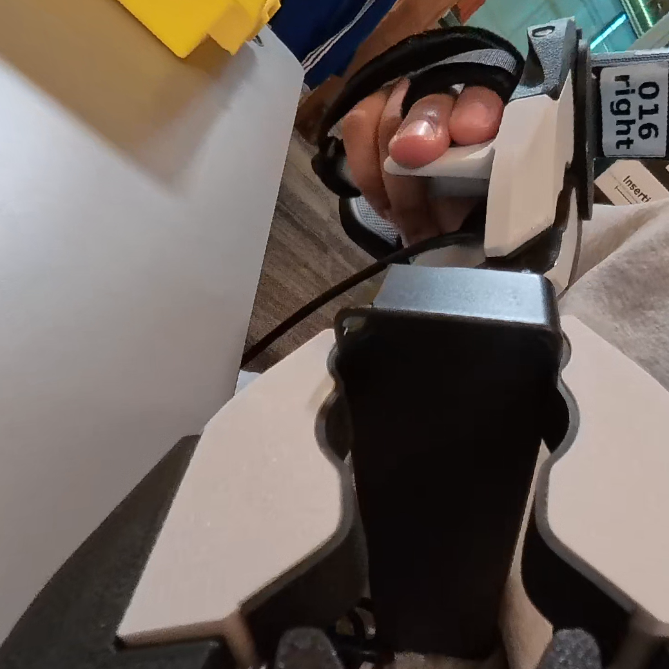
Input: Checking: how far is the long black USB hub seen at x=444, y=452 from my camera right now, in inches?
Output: approximately 4 inches
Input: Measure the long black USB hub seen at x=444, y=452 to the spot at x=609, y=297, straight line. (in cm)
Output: approximately 22 centimetres
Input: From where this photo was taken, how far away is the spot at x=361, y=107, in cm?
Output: approximately 24 centimetres
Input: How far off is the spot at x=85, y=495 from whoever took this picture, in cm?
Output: approximately 15 centimetres
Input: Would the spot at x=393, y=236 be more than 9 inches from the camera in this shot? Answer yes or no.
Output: yes
